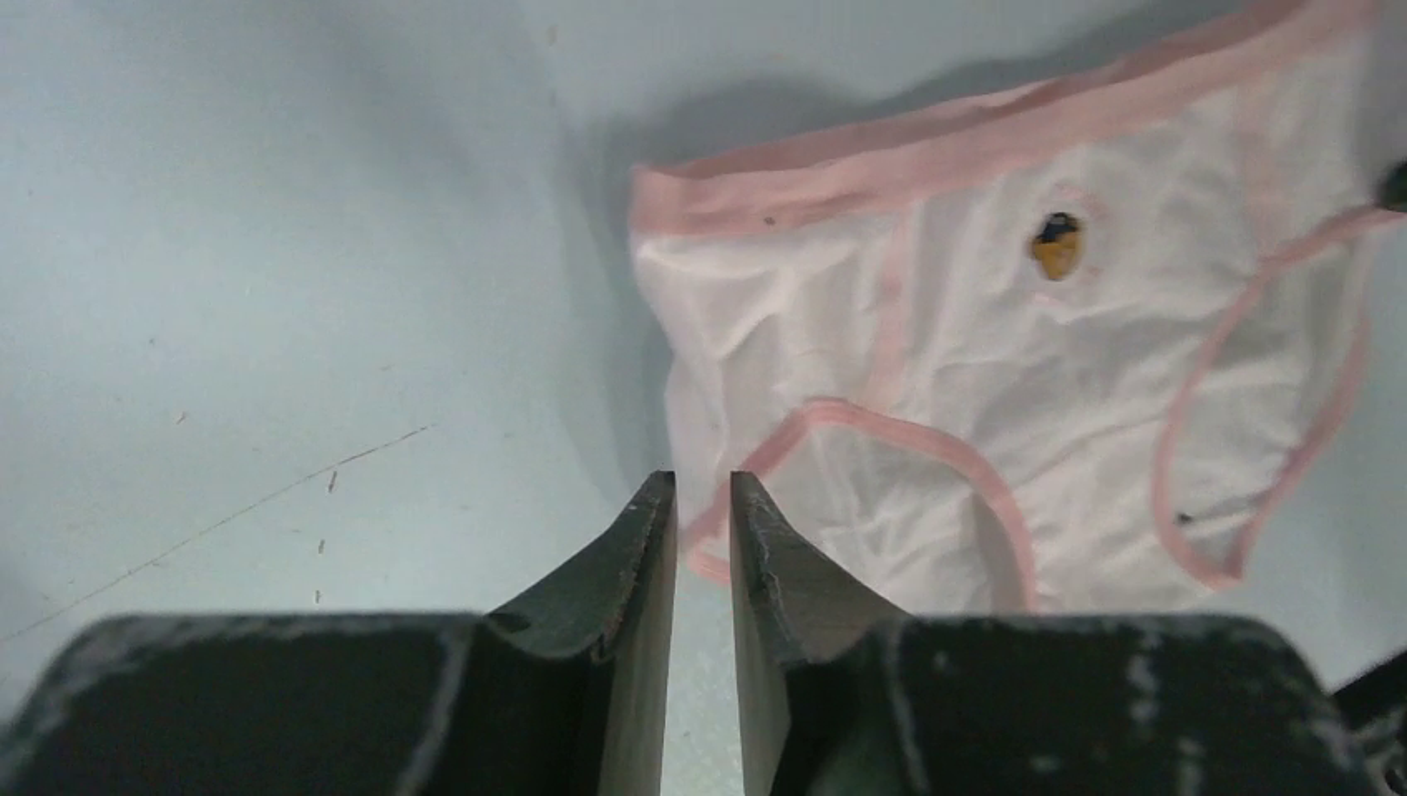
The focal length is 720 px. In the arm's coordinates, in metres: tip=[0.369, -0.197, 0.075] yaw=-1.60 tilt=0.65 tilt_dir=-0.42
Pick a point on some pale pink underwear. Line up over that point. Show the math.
Pale pink underwear: at (1004, 297)
Going straight down, the gripper lands at: (643, 410)
Error right in the image ≈ 0.119 m
Error up in the image ≈ 0.027 m
Image right, in the arm's axes = (cos(yaw), sin(yaw)) = (cos(-1.60), sin(-1.60)) = (-0.029, -1.000)
Image up, in the arm's axes = (-sin(yaw), cos(yaw)) = (1.000, -0.029)
Move = error right · image right + error up · image up = 0.119 · (-0.029, -1.000) + 0.027 · (1.000, -0.029) = (0.024, -0.120) m
Goal = tip + move = (0.369, -0.197) + (0.024, -0.120) = (0.393, -0.317) m
Length of the move = √(0.024² + (-0.120)²) = 0.122 m
Lined up to begin with (within 0.02 m)? 0.122 ≥ 0.02, so no
